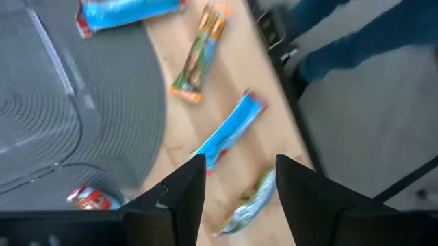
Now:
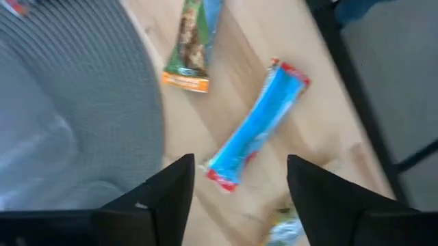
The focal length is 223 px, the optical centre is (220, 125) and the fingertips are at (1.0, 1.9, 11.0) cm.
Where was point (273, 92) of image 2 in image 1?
[242, 109]
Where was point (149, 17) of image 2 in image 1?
[167, 51]
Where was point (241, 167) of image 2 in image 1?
[216, 157]
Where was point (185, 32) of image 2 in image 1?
[189, 63]
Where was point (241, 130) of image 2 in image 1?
[219, 130]
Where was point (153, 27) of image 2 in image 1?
[169, 57]
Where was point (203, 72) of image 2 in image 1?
[198, 90]
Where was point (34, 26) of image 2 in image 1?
[92, 46]
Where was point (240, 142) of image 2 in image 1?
[216, 141]
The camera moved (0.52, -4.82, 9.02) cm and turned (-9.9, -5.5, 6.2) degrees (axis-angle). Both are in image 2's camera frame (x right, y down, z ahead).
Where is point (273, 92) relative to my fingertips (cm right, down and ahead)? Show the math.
Same point in image 1: (242, 109)
Lens distortion: small
Corrected for the turn = (242, 109) rotated by (9.9, 5.5, -6.2) degrees = (261, 65)
Parallax in y = 65 - 92 = -27 px
Pixels from centre = 65 - 125 = -60 px
Depth = (focal length × move down - pixels from centre × move ahead) / parallax = (223 × (-4.82) - (-60) × 9.02) / (-27) = (-1074.86 - (-541.2)) / (-27) = -533.66 / (-27) = 19.8 cm
Right of the camera = (x - centre x) × depth / focal length = (273 - 220) × 19.8 / 223 = 4.7 cm
Down from the camera = (y - centre y) × depth / focal length = (92 - 125) × 19.8 / 223 = -2.9 cm
Offset = (right, down, depth) - fingertips = (4.7, -2.9, 19.8) - (1.0, 1.9, 11.0) = (3.7, -4.8, 8.8) cm
Between the fingers? no
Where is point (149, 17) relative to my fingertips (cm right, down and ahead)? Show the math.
Same point in image 1: (167, 51)
Lens distortion: small
Corrected for the turn = (167, 51) rotated by (9.9, 5.5, -6.2) degrees = (176, 13)
Parallax in x = 176 - 149 = 27 px
Pixels from centre = 176 - 220 = -44 px
Depth = (focal length × move right - pixels from centre × move ahead) / parallax = (223 × 0.52 - (-44) × 9.02) / 27 = (115.96 - (-396.88)) / 27 = 512.84 / 27 = 19.0 cm
Right of the camera ≈ -6.2 cm
Down from the camera ≈ -9.3 cm
Offset = (right, down, depth) - fingertips = (-6.2, -9.3, 19.0) - (1.0, 1.9, 11.0) = (-7.2, -11.2, 8.0) cm
Between the fingers? no
